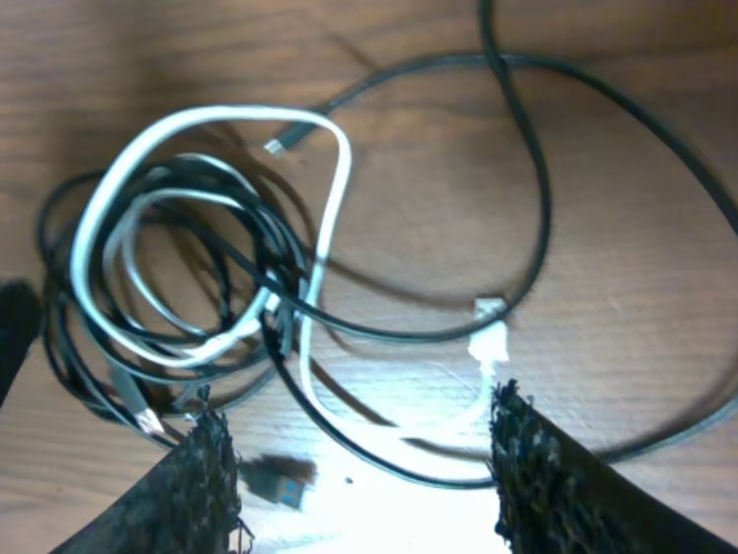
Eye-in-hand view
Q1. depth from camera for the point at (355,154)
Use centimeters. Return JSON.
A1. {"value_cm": 23.3}

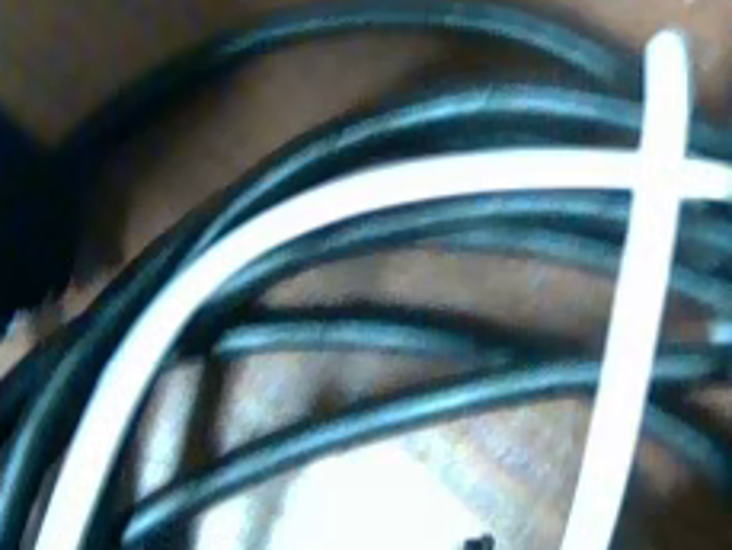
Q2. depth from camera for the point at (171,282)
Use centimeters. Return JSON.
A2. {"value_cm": 11.3}

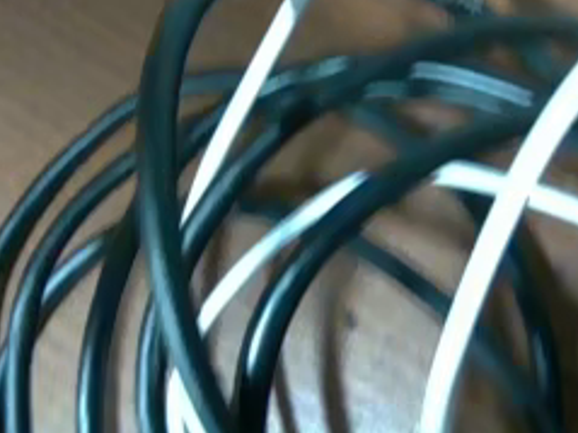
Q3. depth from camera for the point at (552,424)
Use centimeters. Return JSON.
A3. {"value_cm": 12.2}

